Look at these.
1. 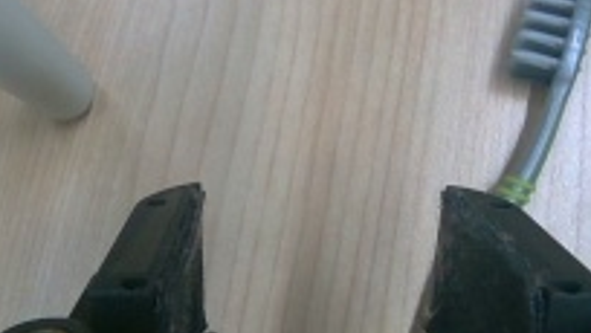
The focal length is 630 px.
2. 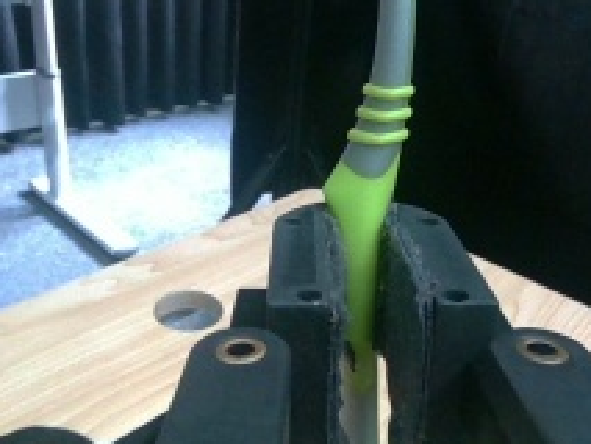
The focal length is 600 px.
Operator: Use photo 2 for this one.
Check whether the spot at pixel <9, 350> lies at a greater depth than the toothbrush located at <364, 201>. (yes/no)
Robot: yes
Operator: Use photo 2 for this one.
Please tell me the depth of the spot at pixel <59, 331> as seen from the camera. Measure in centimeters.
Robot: approx. 39.8 centimetres
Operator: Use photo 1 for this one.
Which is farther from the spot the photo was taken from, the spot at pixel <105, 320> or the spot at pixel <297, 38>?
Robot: the spot at pixel <297, 38>
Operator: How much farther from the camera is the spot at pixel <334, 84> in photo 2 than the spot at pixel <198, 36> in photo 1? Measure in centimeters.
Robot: 113.1 centimetres
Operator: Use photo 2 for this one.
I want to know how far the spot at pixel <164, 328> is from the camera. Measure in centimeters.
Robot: approx. 41.4 centimetres
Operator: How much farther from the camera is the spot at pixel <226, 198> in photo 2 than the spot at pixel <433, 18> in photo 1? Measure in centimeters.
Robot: 165.9 centimetres
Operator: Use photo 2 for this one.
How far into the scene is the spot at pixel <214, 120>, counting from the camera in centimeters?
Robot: approx. 245.8 centimetres
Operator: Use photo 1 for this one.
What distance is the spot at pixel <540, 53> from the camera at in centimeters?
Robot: approx. 16.6 centimetres
